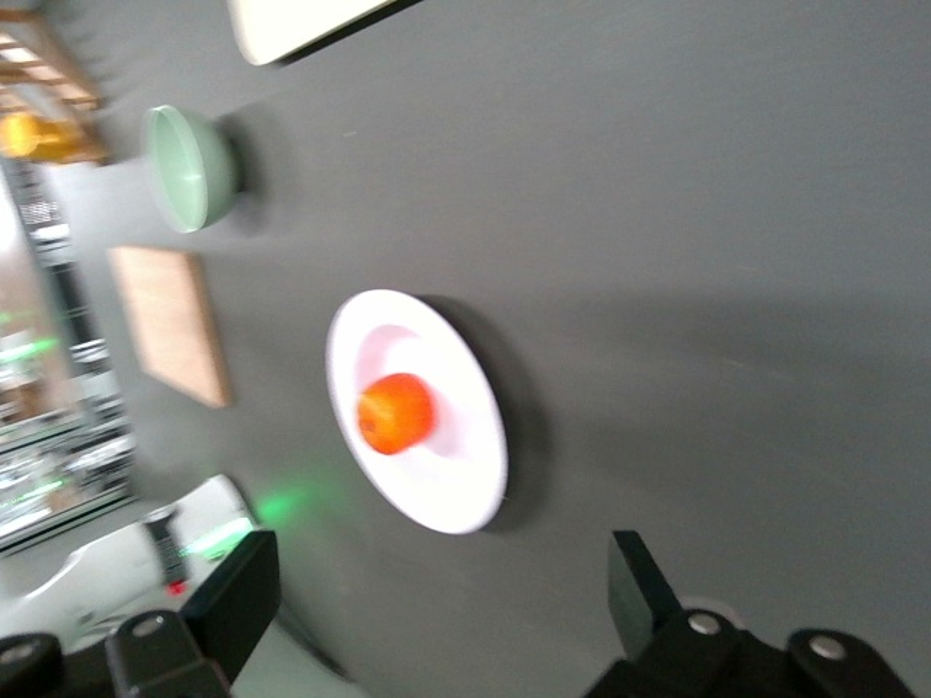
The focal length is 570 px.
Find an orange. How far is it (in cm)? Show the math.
Location: (396, 413)
Endpoints: (361, 429), (430, 395)
Size in pixels = sqrt((430 - 361)**2 + (429 - 395)**2) = 77 px
True size ~ 6.5 cm
Depth = focal length * true size / size in pixels = 570 * 6.5 / 77 = 48.1 cm
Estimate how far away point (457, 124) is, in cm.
39.2
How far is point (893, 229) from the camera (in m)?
0.24
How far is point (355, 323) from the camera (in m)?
0.49
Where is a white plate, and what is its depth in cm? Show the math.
Location: (447, 480)
Endpoints: (359, 296), (476, 530)
Size in pixels = sqrt((476 - 359)**2 + (530 - 296)**2) = 262 px
True size ~ 21.5 cm
Depth = focal length * true size / size in pixels = 570 * 21.5 / 262 = 46.8 cm
